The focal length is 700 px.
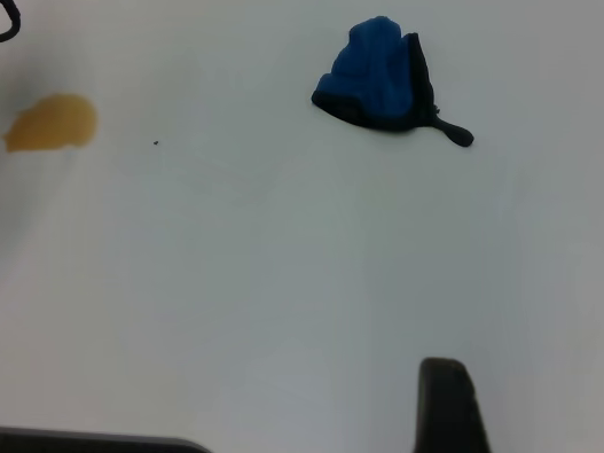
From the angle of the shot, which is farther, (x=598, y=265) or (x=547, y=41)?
(x=547, y=41)

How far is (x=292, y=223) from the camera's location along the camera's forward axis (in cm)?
54.8

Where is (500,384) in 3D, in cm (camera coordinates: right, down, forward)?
(13.3, 10.6, 47.0)

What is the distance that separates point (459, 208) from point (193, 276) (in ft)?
0.698

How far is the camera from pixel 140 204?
22.24 inches

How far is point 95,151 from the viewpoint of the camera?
59.6 cm

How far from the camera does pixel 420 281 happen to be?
20.23 inches

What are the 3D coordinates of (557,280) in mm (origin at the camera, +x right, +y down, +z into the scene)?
(186, 39, 508)

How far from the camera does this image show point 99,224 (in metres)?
0.557

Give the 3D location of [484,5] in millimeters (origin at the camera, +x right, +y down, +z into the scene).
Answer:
(175, -213, 669)

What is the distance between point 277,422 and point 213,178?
0.687 ft

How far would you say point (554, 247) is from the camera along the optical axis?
0.523 m

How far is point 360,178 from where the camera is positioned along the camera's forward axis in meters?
0.567

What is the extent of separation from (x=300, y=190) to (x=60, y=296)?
0.654 ft

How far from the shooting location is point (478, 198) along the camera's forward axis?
549 mm

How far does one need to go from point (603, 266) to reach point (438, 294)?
12.4 cm

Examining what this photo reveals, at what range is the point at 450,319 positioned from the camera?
19.54 inches

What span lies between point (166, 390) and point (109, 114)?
0.262 meters

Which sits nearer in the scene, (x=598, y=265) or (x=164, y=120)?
(x=598, y=265)

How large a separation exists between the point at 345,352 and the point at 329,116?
0.714ft

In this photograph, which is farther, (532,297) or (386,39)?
(386,39)
